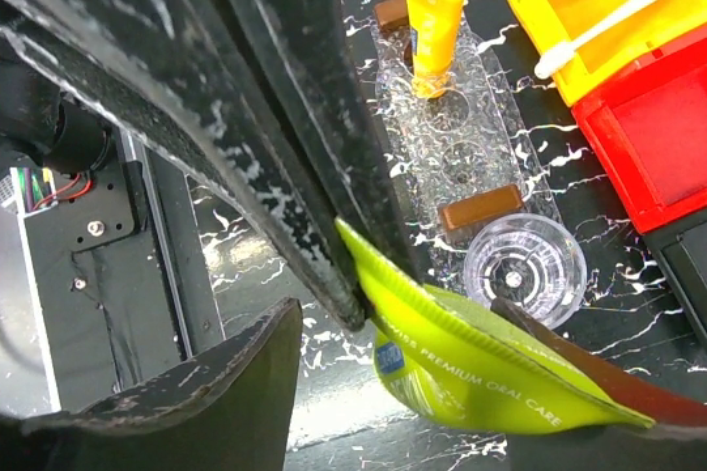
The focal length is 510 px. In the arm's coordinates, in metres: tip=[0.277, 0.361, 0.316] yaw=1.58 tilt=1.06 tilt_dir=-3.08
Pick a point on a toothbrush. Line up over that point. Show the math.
Toothbrush: pixel (557, 56)
Going straight down, the gripper lands at: (397, 313)
Gap right in the picture: about 0.107 m
Gap up in the picture: about 0.217 m
Picture right, in the arm's axes = (cos(yaw), sin(yaw)) = (cos(1.58), sin(1.58)) = (-0.009, 1.000)
Picture up, in the arm's axes = (-sin(yaw), cos(yaw)) = (-1.000, -0.009)
Move = gap right * picture right + gap up * picture up = 0.107 * (-0.009, 1.000) + 0.217 * (-1.000, -0.009) = (-0.218, 0.105) m
New position = tip + move = (0.277, 0.361) + (-0.218, 0.105) = (0.059, 0.466) m
Length of the move = sqrt((-0.218)^2 + 0.105^2) = 0.242 m
Already lined up (within 0.02 m)? 0.242 >= 0.02, so no
